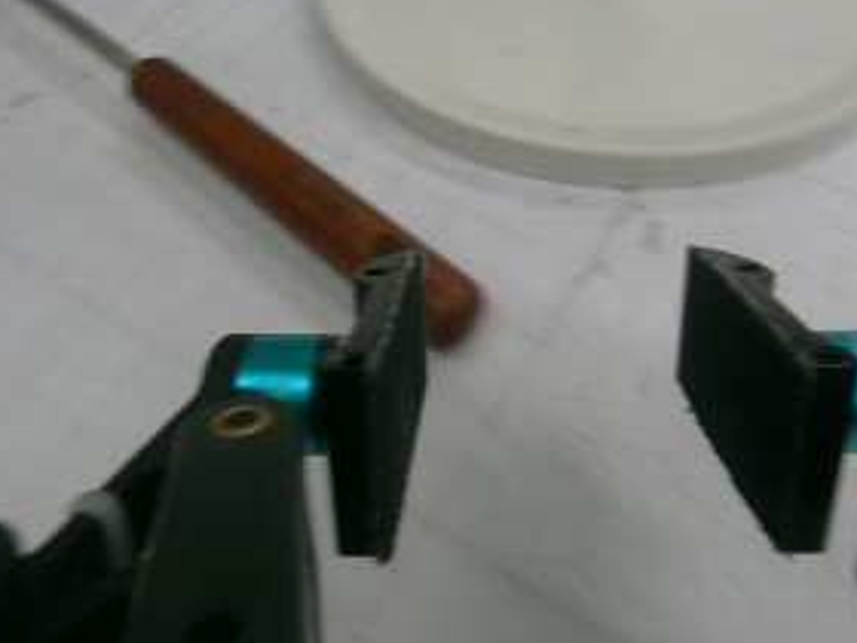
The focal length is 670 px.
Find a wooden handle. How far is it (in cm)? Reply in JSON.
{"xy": [332, 218], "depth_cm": 15.8}
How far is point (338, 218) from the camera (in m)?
0.157
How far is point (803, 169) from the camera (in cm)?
18.0
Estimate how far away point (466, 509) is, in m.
0.133
